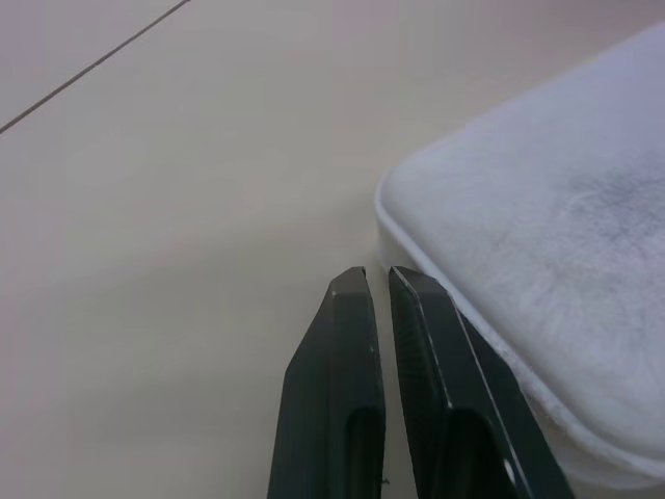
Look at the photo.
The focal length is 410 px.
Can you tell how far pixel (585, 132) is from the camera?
Approx. 0.097 m.
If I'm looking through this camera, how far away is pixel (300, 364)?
Approx. 0.067 m.
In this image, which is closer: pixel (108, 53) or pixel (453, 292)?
Pixel (453, 292).
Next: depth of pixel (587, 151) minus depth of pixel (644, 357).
Approx. 0.026 m.
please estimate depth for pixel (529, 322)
Approx. 0.073 m.
